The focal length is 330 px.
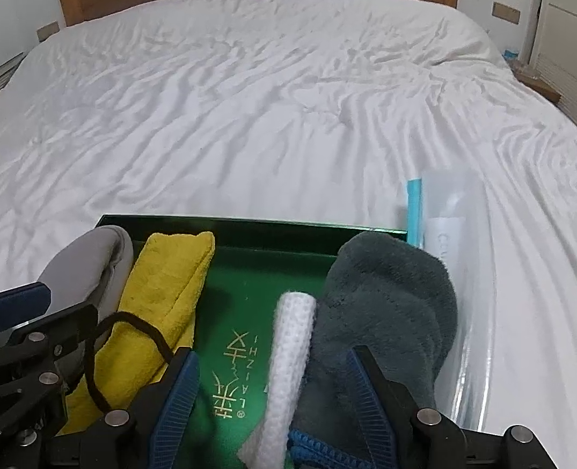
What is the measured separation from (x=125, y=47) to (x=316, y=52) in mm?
673

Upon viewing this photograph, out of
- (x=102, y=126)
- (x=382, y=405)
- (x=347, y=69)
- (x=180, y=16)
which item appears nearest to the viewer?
(x=382, y=405)

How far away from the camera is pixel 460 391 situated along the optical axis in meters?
0.17

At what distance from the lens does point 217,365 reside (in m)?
0.22

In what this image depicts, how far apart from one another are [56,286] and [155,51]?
888 millimetres

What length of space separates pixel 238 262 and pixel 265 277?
0.03m

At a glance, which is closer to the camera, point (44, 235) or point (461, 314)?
point (461, 314)

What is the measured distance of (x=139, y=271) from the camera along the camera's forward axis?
236 millimetres

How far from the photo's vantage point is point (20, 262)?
0.28 meters

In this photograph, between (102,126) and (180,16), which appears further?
(180,16)

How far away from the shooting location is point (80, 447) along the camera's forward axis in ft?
0.18

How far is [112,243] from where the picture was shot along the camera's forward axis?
240 millimetres

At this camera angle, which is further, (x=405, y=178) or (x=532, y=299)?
(x=405, y=178)

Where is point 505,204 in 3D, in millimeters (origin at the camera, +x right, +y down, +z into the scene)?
(254, -41, 326)

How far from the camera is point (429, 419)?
69 mm

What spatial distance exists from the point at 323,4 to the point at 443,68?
47.9 centimetres

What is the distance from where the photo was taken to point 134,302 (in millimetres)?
220

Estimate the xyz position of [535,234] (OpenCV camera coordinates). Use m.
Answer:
(0.276, -0.009, 0.294)

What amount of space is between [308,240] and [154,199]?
7.04 inches

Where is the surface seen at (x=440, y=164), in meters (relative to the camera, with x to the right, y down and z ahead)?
(0.190, -0.091, 0.377)

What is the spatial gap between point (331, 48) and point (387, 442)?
0.86 m

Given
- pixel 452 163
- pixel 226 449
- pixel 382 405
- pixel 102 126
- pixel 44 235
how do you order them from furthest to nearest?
pixel 102 126, pixel 452 163, pixel 44 235, pixel 226 449, pixel 382 405

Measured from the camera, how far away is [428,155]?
1.286 feet
